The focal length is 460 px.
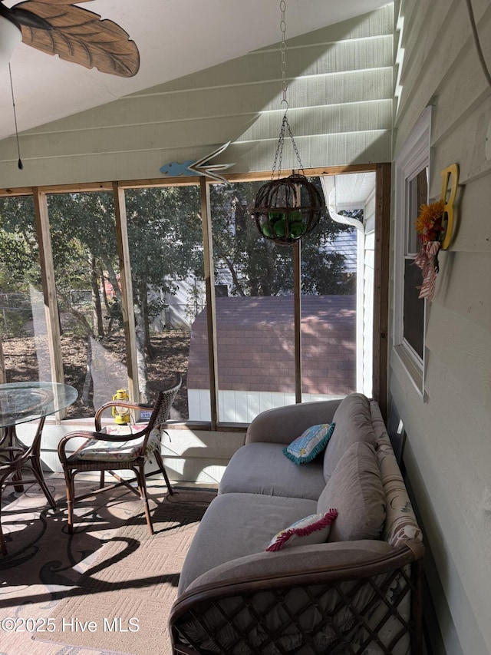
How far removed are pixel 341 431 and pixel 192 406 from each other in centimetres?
155

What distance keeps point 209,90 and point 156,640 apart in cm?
331

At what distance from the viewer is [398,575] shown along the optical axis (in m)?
1.52

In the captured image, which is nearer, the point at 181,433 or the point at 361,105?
the point at 361,105

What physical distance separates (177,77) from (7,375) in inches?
111

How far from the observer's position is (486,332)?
41.4 inches

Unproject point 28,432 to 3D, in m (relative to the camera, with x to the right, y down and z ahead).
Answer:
(-1.87, 0.91, 3.98)

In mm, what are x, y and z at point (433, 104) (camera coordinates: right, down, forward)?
(680, -807, 1674)

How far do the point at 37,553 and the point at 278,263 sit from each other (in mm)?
2458

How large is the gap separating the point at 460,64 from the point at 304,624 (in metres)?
1.82

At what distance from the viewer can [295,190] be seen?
8.48 ft

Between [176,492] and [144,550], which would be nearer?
[144,550]

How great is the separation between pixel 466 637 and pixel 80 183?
3559 millimetres

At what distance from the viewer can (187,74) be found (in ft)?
10.7

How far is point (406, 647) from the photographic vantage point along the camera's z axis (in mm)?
1570

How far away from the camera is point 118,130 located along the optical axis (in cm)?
342

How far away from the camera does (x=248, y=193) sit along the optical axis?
3389 mm

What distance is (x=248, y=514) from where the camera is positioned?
2238 millimetres

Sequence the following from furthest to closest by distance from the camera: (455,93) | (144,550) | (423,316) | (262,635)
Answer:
(144,550)
(423,316)
(262,635)
(455,93)

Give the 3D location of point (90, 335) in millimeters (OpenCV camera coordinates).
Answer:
(-1277, 70, 3812)

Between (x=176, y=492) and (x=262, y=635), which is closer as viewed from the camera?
(x=262, y=635)

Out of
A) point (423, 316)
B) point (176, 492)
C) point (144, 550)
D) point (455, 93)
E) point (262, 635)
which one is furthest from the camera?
point (176, 492)

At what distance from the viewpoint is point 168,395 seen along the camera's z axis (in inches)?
120
